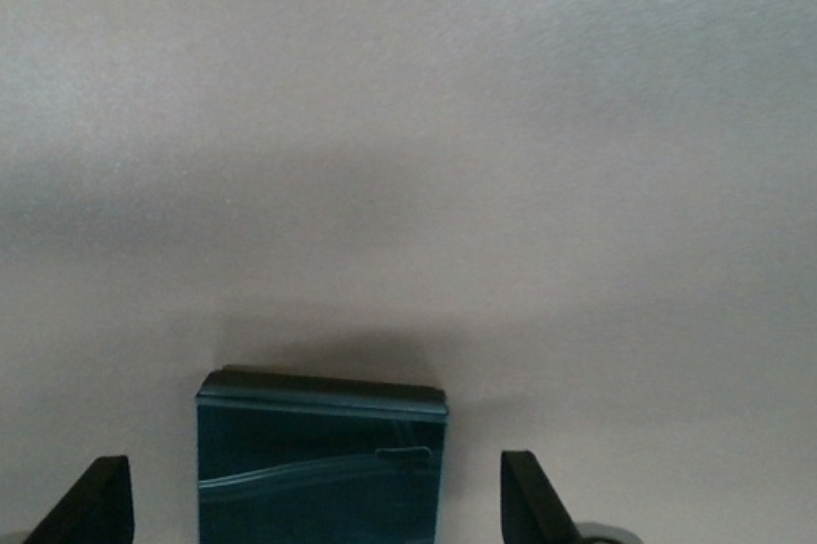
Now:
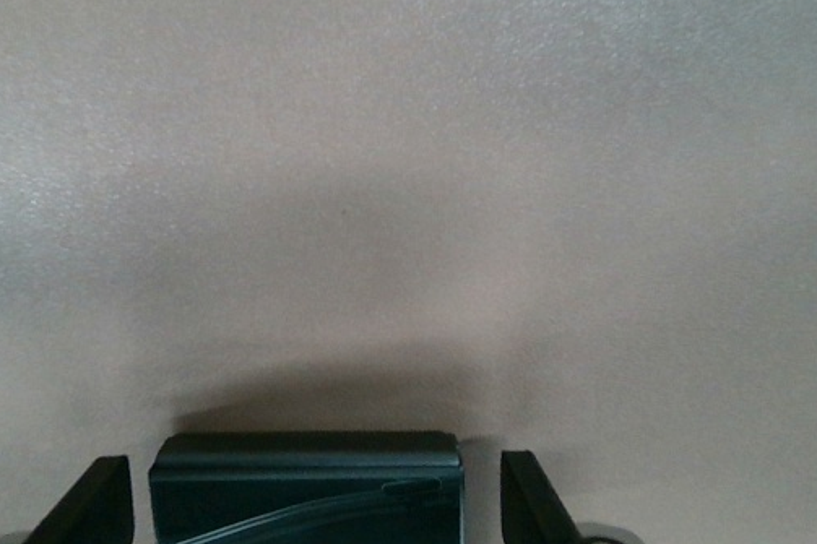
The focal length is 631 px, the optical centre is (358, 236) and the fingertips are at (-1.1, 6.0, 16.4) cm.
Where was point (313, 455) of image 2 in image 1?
[330, 396]
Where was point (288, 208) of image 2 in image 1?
[322, 189]
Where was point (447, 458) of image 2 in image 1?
[436, 408]
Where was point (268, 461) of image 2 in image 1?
[292, 401]
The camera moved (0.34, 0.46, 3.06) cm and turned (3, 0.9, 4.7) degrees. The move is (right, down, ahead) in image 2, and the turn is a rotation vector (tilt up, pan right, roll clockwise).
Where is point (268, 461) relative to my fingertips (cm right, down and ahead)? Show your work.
Same point in image 1: (292, 401)
Lens distortion: small
Without the rotation = (292, 401) rotated by (-3, -0.9, -4.7) degrees = (296, 442)
Disparity in x = 296 - 268 = 28 px
Pixels from centre = 296 - 358 = -62 px
Depth = (focal length * move right - pixels from centre * move ahead) / disparity = (631 * 0.34 - (-62) * 3.06) / 28 = (214.54 - (-189.72)) / 28 = 404.26 / 28 = 14.4 cm
Right of the camera = (x - centre x) * depth / focal length = (268 - 358) * 14.4 / 631 = -2.1 cm
Down from the camera = (y - centre y) * depth / focal length = (461 - 236) * 14.4 / 631 = 5.1 cm
From the fingertips = (right, down, depth) - fingertips = (-2.1, 5.1, 14.4) - (-1.1, 6.0, 16.4) = (-1.0, -0.9, -2.0) cm
Between the fingers? yes
